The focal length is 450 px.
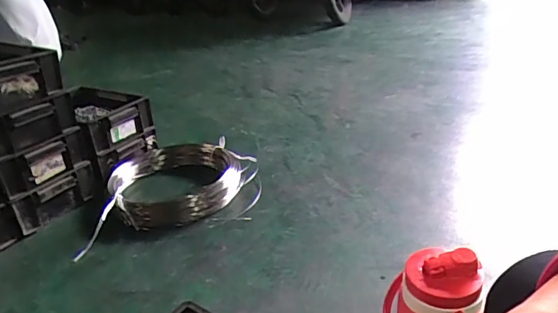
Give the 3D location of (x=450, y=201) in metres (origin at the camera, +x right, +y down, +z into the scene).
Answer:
(0.446, 0.116, 1.173)

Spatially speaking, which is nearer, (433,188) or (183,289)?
(183,289)

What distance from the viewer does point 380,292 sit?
2.960ft

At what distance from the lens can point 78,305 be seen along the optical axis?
93.9 cm

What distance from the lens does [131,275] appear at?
102.1 centimetres

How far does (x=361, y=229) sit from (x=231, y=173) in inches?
18.21

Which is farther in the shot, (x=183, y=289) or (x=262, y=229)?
(x=262, y=229)

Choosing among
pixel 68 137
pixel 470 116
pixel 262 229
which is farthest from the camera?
pixel 470 116

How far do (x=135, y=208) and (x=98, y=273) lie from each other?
0.20 m

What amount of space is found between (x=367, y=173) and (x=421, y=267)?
0.71 meters

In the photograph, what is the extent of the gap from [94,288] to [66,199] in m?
0.36

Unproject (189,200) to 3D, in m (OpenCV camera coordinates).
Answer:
(-0.242, 0.120, 1.223)

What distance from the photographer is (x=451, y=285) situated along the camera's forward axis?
627 mm

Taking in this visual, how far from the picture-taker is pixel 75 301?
95.1 centimetres

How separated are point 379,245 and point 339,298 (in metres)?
0.20

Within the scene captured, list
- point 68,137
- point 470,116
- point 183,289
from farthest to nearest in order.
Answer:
point 470,116
point 68,137
point 183,289

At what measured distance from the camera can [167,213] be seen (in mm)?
1183

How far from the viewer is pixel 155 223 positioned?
117.1 centimetres

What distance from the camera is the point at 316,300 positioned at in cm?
90.8

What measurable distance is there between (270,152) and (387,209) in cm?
47.5

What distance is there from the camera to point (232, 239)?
1101 mm

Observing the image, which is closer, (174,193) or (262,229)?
(262,229)

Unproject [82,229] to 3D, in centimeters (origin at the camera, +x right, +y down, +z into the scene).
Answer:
(-50.8, 18.9, 117.0)
